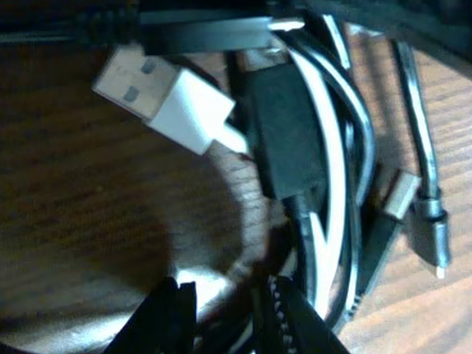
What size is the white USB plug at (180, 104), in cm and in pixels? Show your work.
Real size: about 3.5 cm
Opposite edges: (108, 62), (247, 143)
Apparent size = sqrt((247 - 108)^2 + (143 - 62)^2) = 161 px
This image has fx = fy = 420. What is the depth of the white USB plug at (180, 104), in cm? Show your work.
Depth = focal length * real size / apparent size = 420 * 3.5 / 161 = 9.1 cm
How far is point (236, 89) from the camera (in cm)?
9.2
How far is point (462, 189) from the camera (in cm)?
13.1
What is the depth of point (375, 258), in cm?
11.8
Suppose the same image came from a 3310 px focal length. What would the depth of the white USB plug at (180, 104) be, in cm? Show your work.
Depth = focal length * real size / apparent size = 3310 * 3.5 / 161 = 72.0 cm
